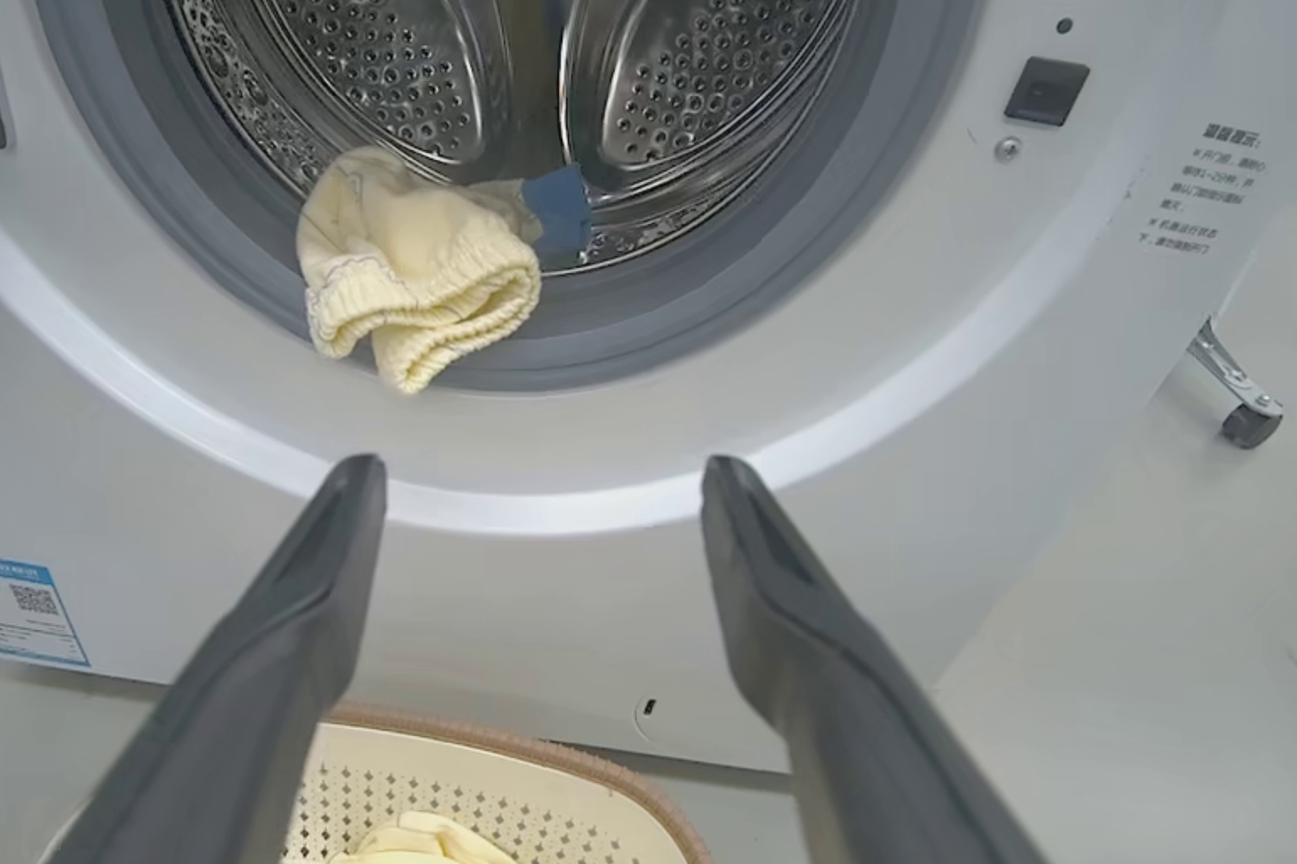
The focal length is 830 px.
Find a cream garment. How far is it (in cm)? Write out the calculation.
Position in the image: (415, 246)
Edge pixels: (299, 248), (534, 305)
Size in the image = √((534 - 299)² + (305 - 248)²) = 242 px
Actual size ≈ 10.6 cm
Distance = focal length × actual size / size in the image = 830 × 10.6 / 242 = 36.4 cm
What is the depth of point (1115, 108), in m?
0.281
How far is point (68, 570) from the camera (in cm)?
45.5
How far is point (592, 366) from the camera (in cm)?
36.6
